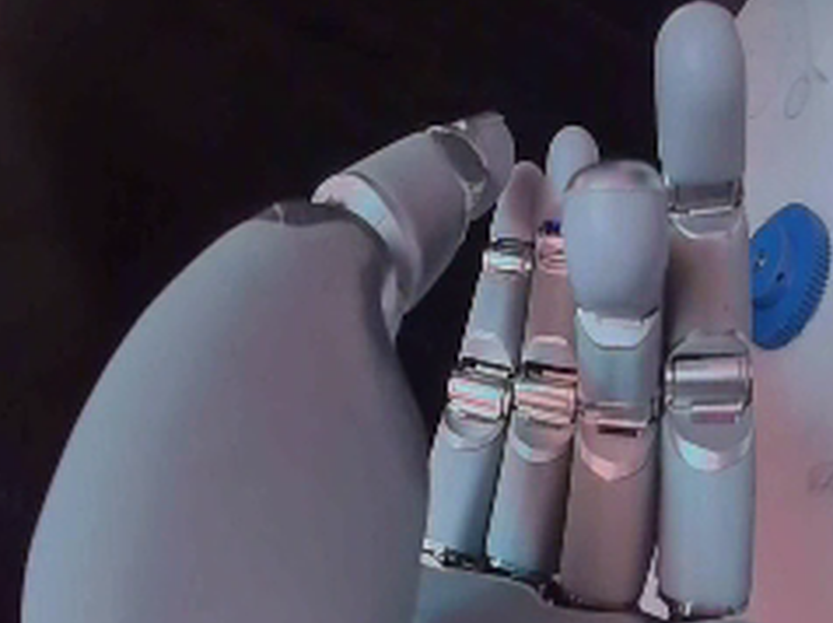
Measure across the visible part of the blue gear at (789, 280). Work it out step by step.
Real span ≈ 5.4 cm
Endpoints: (789, 204), (789, 341)
Span in pixels = 341 − 204 = 137 px
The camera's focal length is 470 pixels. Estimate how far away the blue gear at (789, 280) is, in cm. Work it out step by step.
Distance = focal length × real span ÷ span in pixels = 470 × 5.4 ÷ 137 = 18.5 cm
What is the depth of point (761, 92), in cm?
25.9
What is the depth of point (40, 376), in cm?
57.2
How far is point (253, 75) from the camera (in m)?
0.679
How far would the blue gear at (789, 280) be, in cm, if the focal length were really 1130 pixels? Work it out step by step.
Distance = focal length × real span ÷ span in pixels = 1130 × 5.4 ÷ 137 = 44.5 cm
